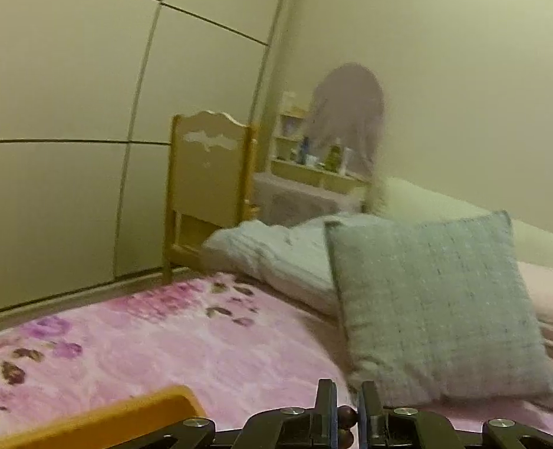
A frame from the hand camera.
the surface at (259, 180) vs the surface at (127, 164) closest	The surface at (127, 164)
closer: the surface at (428, 311) or the surface at (382, 3)	The surface at (428, 311)
camera depth of the surface at (426, 201)	1.9 m
distance camera to the surface at (275, 194)	2.2 m
distance camera to the surface at (336, 131)	2.3 m
